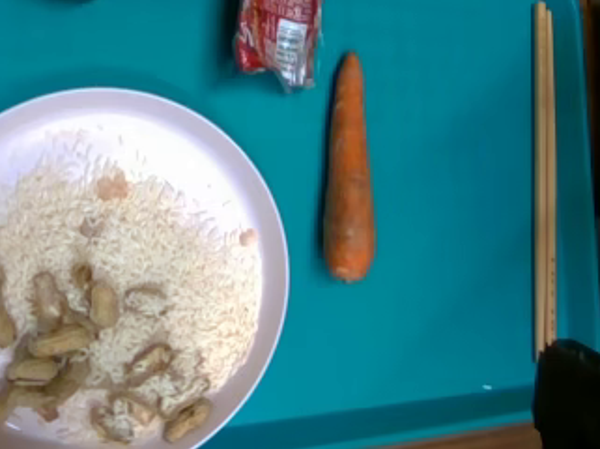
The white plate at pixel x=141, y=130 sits 12.2 inches from the camera.
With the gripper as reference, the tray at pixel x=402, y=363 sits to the right.
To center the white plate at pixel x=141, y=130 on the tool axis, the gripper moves 2.1 inches left and 2.2 inches down.
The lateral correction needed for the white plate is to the left.
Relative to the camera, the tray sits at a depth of 14.2 inches.
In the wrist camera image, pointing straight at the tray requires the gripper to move down.
